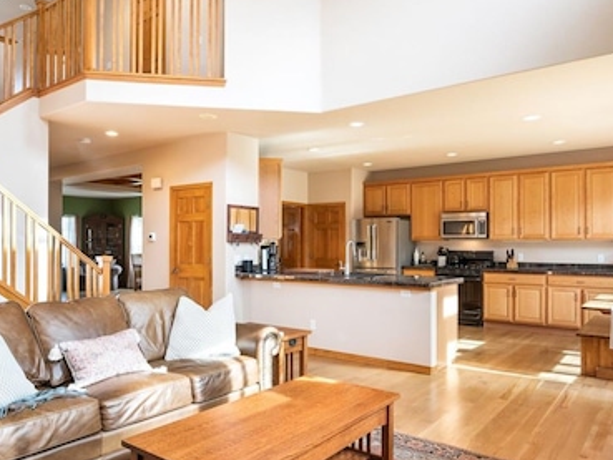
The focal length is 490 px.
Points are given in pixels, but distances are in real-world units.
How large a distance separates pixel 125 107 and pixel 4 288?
1.96 meters

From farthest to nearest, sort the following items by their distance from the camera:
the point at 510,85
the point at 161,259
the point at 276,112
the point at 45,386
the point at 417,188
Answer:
1. the point at 417,188
2. the point at 161,259
3. the point at 276,112
4. the point at 510,85
5. the point at 45,386

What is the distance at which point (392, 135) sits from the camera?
234 inches

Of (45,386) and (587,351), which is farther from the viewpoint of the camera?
(587,351)

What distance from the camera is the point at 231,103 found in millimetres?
4689

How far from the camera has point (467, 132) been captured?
5770 mm

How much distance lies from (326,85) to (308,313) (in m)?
2.48

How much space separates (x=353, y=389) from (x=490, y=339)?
4228 mm

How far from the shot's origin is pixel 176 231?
248 inches

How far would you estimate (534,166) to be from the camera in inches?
286

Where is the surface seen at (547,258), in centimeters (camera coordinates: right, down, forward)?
(365, 43, 735)

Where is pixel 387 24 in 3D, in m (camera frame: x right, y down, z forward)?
(0.73, -1.83, 4.36)

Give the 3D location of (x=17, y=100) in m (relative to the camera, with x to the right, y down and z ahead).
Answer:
(-3.02, -1.35, 5.10)

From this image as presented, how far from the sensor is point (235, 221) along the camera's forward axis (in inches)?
227

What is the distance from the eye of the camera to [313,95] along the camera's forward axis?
4786 mm

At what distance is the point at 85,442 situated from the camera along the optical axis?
2.42m

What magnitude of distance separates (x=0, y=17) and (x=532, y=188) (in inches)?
331

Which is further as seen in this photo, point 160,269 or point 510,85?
point 160,269

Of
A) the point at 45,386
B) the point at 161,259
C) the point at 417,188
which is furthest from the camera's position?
the point at 417,188

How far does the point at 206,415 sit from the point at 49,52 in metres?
4.59

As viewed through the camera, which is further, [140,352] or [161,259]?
[161,259]

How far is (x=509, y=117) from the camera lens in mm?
5083

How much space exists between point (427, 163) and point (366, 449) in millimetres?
6042
